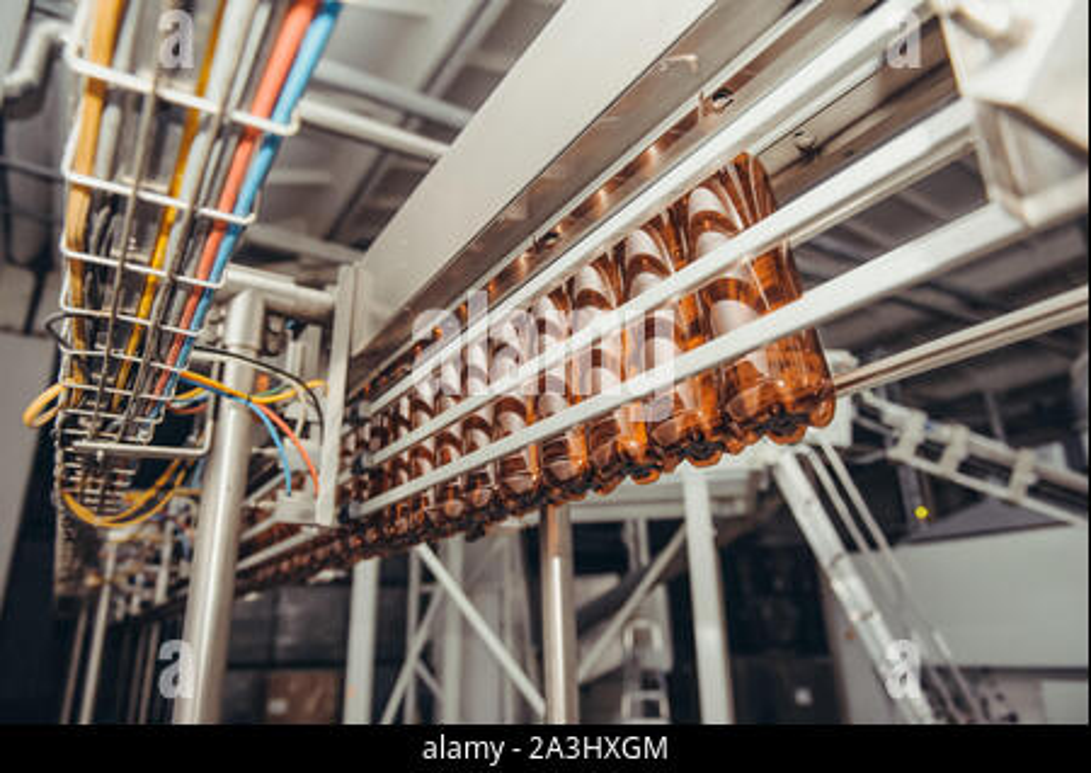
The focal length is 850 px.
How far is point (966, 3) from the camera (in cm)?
63.8
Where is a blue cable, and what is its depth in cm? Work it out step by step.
Pixel: (267, 427)
Edge pixels: (183, 376), (289, 495)
Size in pixels = √((289 − 183)² + (495 − 376)²) = 159 px
Real size ≈ 25.2 cm
Distance from the camera = focal length × real size / size in pixels = 850 × 25.2 / 159 = 134.7 cm
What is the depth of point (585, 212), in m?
1.100
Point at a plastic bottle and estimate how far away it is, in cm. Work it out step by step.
Pixel: (750, 296)
Edge pixels: (721, 170), (789, 442)
Size in pixels = √((789 − 721)² + (442 − 170)²) = 280 px
Real size ≈ 30.0 cm
Distance from the camera = focal length × real size / size in pixels = 850 × 30.0 / 280 = 91.1 cm
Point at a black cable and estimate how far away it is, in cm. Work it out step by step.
Pixel: (272, 371)
Edge pixels: (195, 347), (321, 405)
Size in pixels = √((321 − 195)² + (405 − 347)²) = 139 px
Real size ≈ 22.1 cm
Distance from the camera = focal length × real size / size in pixels = 850 × 22.1 / 139 = 135.1 cm
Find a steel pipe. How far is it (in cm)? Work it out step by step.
Pixel: (219, 529)
Edge pixels: (195, 723), (248, 291)
Size in pixels = √((248 − 195)² + (723 − 291)²) = 435 px
Real size ≈ 66.7 cm
Distance from the camera = focal length × real size / size in pixels = 850 × 66.7 / 435 = 130.3 cm
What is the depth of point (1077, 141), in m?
0.619
